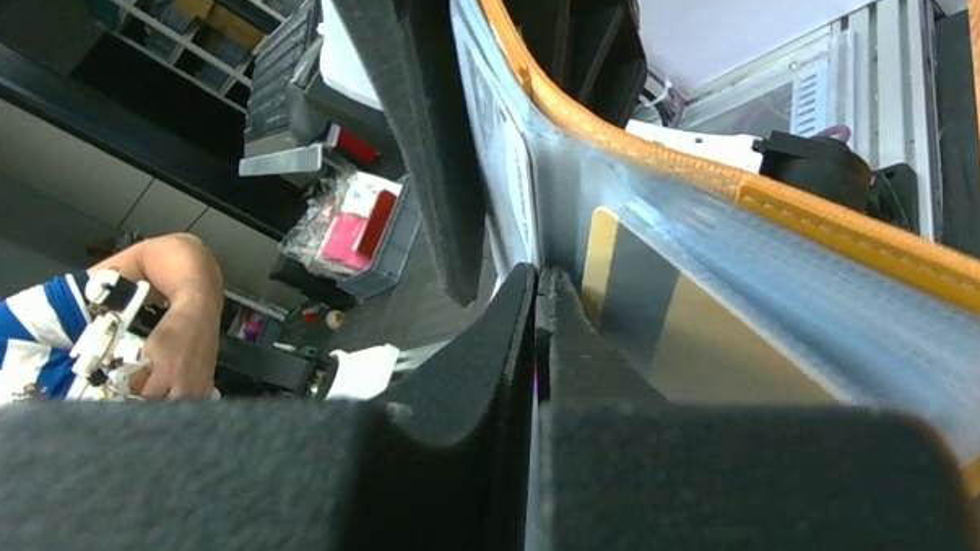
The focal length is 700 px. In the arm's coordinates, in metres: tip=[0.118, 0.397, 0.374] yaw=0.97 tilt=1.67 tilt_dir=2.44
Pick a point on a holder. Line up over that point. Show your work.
Holder: pixel (865, 241)
Where the gripper would land: below the image
Gap right in the image ≈ 0.064 m
Gap up in the image ≈ -0.029 m, ignoring height (the point only appears above the landing spot because of the viewpoint)
Image right, in the arm's axes = (cos(yaw), sin(yaw)) = (cos(0.97), sin(0.97)) = (0.565, 0.825)
Image up, in the arm's axes = (-sin(yaw), cos(yaw)) = (-0.825, 0.565)
Move = gap right × image right + gap up × image up = 0.064 × (0.565, 0.825) + (-0.029) × (-0.825, 0.565) = (0.060, 0.036) m
Goal = tip + move = (0.118, 0.397) + (0.060, 0.036) = (0.178, 0.433) m
Length of the move = √(0.060² + 0.036²) = 0.070 m
Lined up already (within 0.02 m)? 0.070 ≥ 0.02, so no
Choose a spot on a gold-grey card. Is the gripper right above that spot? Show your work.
Gold-grey card: pixel (686, 338)
Where the gripper would land: below the image
Gap right in the image ≈ 0.028 m
Gap up in the image ≈ -0.025 m, ignoring height (the point only appears above the landing spot because of the viewpoint)
Image right, in the arm's axes = (cos(yaw), sin(yaw)) = (cos(0.97), sin(0.97)) = (0.565, 0.825)
Image up, in the arm's axes = (-sin(yaw), cos(yaw)) = (-0.825, 0.565)
Move = gap right × image right + gap up × image up = 0.028 × (0.565, 0.825) + (-0.025) × (-0.825, 0.565) = (0.036, 0.009) m
Goal = tip + move = (0.118, 0.397) + (0.036, 0.009) = (0.154, 0.406) m
Length of the move = √(0.036² + 0.009²) = 0.037 m
Lined up (within 0.02 m)? 0.037 ≥ 0.02, so no
